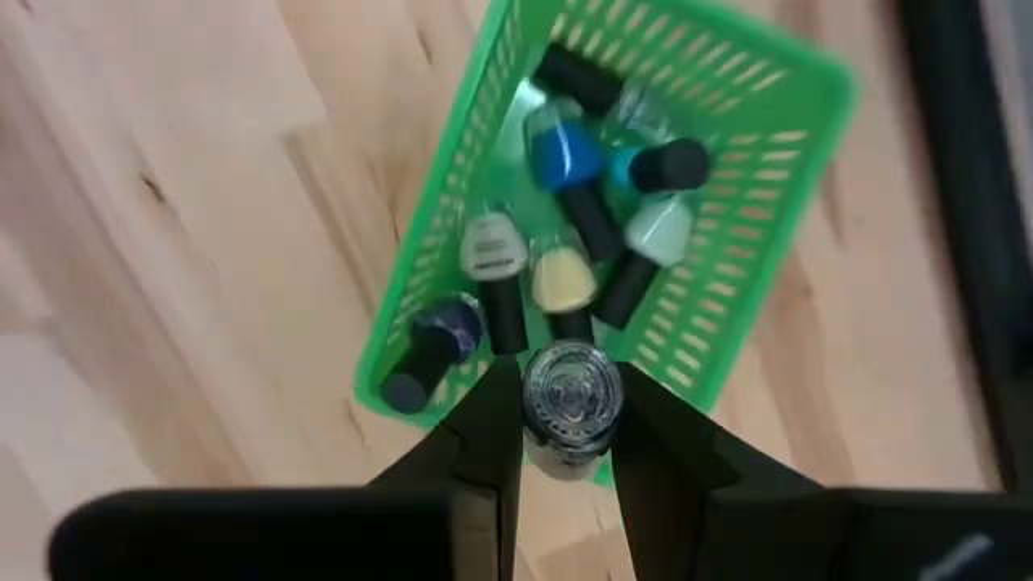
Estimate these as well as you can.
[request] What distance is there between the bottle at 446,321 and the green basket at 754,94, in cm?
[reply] approximately 13.5 cm
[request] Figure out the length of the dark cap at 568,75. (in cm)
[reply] approximately 3.1 cm
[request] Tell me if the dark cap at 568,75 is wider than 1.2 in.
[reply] no
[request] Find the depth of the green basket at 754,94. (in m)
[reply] approximately 0.183 m
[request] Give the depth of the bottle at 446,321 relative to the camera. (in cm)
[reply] approximately 18.8 cm
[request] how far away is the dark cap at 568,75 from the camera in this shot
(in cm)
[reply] approximately 19.1 cm
